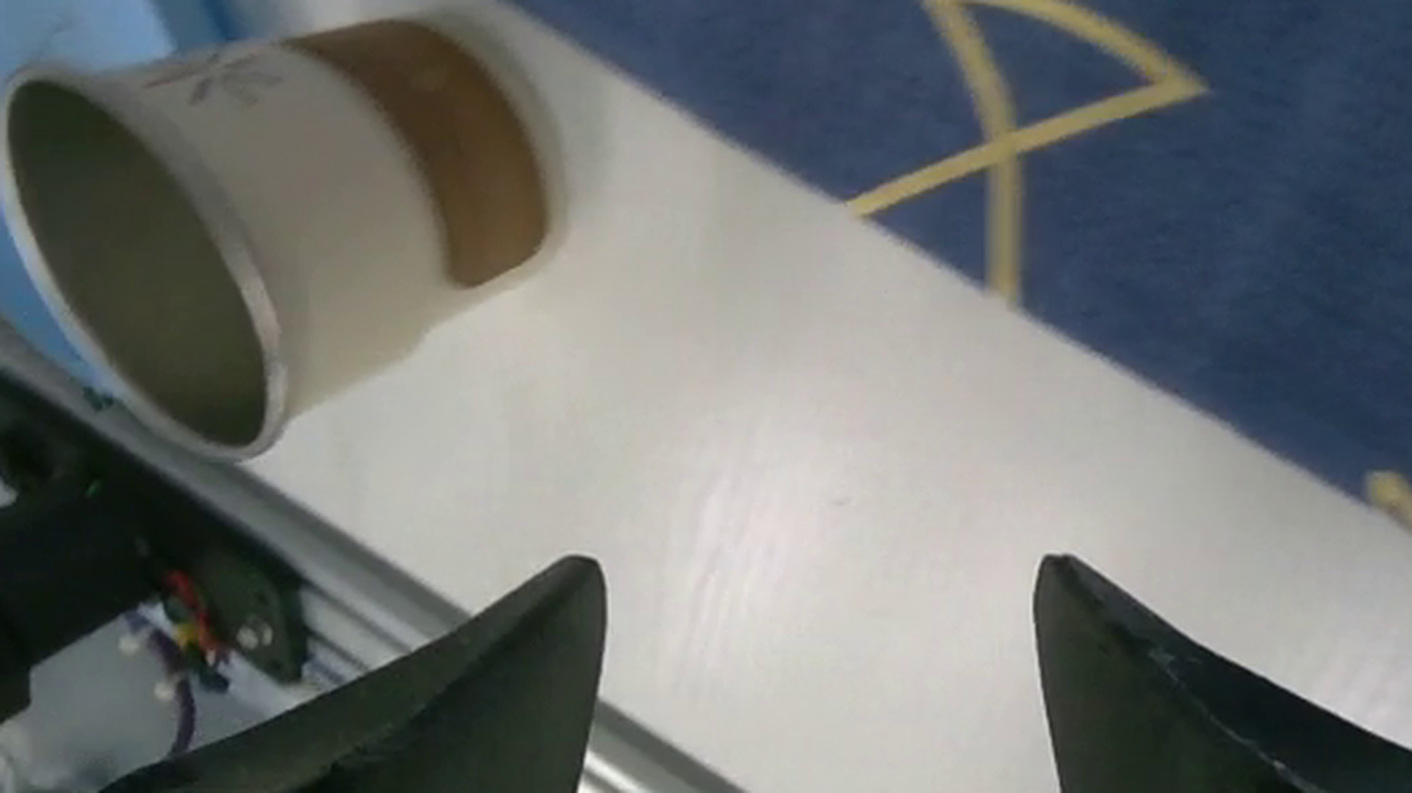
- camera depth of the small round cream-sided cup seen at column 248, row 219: 18 centimeters
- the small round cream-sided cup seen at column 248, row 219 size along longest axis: 10 centimeters
